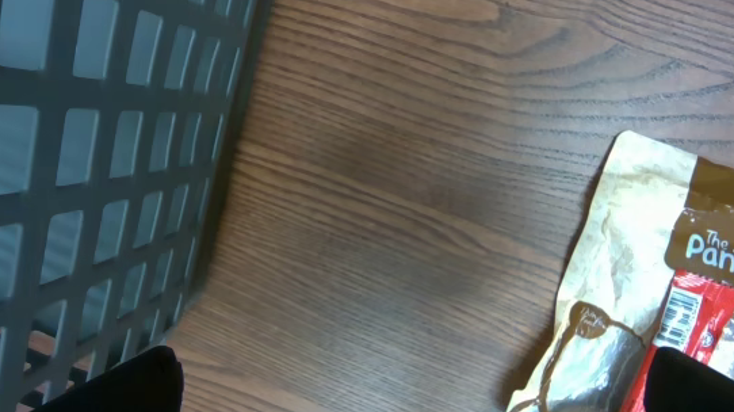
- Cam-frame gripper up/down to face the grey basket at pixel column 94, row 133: up
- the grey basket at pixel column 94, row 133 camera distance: 5.7 inches
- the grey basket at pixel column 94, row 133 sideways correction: left 4.0 inches
